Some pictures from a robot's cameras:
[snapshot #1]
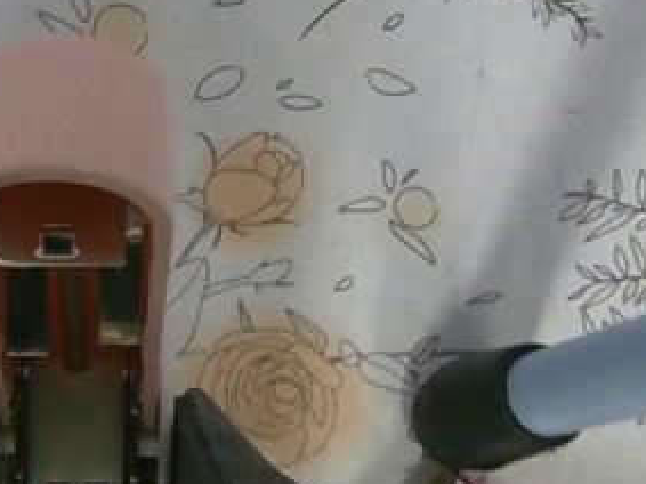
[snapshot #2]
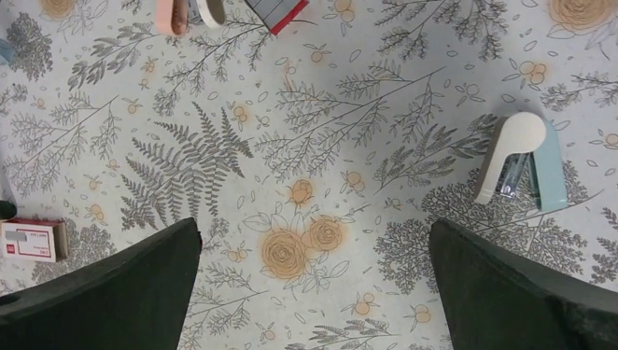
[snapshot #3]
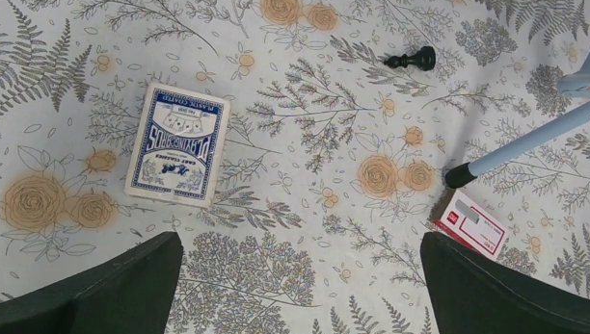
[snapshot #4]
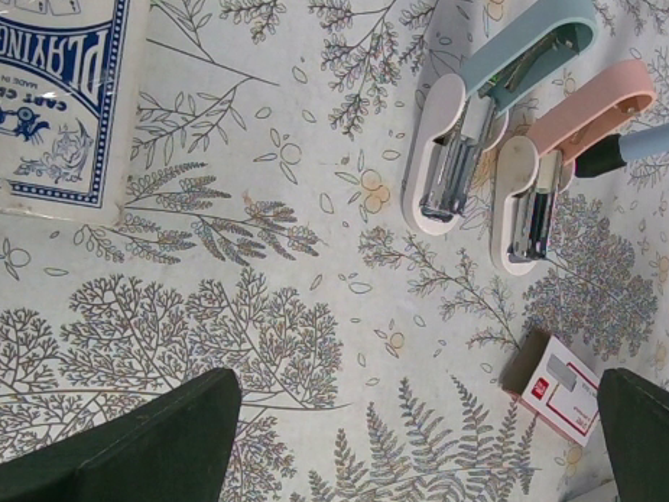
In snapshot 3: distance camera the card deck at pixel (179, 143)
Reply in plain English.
Around 32.7 centimeters.
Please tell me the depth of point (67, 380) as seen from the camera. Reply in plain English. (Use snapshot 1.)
12.6 centimeters.
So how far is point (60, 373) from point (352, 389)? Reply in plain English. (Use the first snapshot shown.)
About 7.3 centimeters, straight-line.
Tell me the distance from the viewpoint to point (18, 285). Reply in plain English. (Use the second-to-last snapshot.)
About 30.1 centimeters.
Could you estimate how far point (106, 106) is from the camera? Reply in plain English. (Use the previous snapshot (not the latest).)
Around 33.9 centimeters.
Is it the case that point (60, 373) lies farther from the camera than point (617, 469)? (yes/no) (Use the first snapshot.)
No.
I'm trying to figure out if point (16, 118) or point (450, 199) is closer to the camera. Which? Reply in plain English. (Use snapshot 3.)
Point (16, 118) is nearer.
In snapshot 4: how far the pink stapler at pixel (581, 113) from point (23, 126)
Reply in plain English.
Roughly 19.8 centimeters.
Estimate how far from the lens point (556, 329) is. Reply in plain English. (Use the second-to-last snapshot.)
Looks like 6.7 centimeters.
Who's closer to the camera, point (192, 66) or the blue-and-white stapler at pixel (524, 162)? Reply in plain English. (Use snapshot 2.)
The blue-and-white stapler at pixel (524, 162), it seems.
